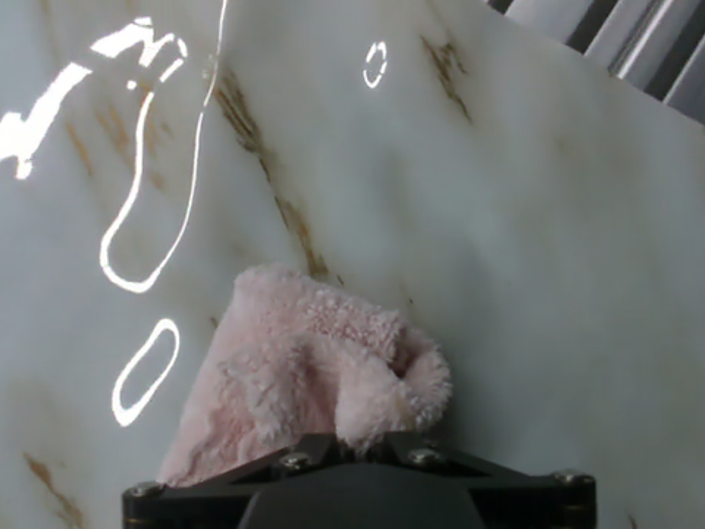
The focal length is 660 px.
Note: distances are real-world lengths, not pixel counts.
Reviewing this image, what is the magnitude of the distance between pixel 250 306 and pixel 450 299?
10.0 centimetres

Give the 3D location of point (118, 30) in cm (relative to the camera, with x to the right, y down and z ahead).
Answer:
(-10.0, -10.0, 28.7)

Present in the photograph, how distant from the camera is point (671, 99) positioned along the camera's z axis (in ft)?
0.942

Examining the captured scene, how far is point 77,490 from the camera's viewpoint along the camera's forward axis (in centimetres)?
27.9

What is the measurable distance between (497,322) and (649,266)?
0.070 meters

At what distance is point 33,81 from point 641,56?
0.860 ft

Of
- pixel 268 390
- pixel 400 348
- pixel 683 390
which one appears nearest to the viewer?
pixel 268 390

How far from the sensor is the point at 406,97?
0.285 meters

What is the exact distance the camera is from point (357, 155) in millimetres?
284

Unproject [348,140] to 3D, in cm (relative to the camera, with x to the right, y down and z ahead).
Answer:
(-0.2, -5.3, 28.4)

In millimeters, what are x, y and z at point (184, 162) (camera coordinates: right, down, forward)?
(-71, -43, 284)

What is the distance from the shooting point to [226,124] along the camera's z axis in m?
0.285

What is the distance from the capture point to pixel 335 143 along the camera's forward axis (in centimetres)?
28.4

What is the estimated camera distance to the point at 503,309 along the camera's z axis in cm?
28.1

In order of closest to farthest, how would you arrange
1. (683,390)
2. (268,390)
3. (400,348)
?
(268,390) → (400,348) → (683,390)

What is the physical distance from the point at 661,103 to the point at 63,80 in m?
0.258

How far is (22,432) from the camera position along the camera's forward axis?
11.01 inches

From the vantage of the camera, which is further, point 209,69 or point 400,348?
point 209,69

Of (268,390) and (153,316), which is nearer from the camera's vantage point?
(268,390)

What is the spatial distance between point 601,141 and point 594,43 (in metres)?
0.044

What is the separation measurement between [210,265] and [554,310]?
5.81 inches

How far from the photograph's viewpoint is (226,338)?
0.698 ft
